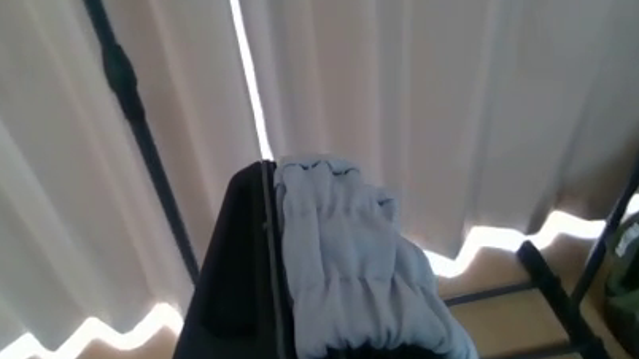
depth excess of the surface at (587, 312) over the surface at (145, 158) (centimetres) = 54.5
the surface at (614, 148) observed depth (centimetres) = 118.4
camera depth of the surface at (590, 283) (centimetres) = 113.6
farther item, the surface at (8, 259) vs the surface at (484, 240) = surface at (484, 240)
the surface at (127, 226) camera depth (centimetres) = 101.9
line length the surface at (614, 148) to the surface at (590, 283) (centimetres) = 28.8
